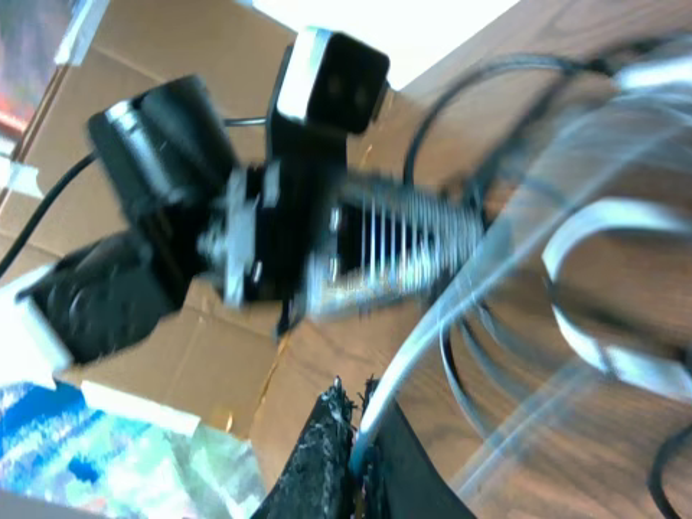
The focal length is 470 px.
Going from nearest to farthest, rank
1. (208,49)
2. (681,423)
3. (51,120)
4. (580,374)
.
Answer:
(681,423) < (580,374) < (51,120) < (208,49)

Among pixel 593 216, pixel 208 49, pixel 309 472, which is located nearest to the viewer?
pixel 309 472

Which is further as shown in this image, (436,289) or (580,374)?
(580,374)

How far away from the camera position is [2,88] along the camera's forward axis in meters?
0.818

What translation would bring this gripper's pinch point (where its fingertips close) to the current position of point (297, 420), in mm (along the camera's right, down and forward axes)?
(-75, 221, 647)

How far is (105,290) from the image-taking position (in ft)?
0.833

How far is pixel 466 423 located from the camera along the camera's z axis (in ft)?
1.254

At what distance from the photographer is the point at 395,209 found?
0.628ft

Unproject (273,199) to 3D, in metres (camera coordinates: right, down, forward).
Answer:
(-0.031, -0.026, 0.200)

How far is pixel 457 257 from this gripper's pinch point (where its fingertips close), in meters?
0.098

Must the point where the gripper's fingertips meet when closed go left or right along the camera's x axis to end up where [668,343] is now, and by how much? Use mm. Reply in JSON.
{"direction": "right", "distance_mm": 180}

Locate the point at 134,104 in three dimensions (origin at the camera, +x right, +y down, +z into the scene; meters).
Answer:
(-0.111, -0.082, 0.243)

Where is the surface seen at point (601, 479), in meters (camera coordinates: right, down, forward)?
(0.143, 0.123, 0.261)

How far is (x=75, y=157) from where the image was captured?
851mm

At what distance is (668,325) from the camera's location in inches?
10.38

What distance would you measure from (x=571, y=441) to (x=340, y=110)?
0.241 metres

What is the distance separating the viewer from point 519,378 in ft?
1.148

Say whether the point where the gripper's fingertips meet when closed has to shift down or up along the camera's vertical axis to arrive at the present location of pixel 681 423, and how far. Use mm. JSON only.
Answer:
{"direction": "down", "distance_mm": 48}

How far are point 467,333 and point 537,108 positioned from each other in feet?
0.806

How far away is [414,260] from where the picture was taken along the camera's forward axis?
185mm

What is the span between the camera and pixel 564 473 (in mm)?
283

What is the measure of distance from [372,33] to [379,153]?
0.224 m

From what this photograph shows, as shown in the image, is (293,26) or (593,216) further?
(293,26)

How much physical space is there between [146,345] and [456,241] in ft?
2.823

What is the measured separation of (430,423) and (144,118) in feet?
1.114

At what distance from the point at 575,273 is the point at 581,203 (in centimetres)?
6.0

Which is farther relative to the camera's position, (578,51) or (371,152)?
(371,152)
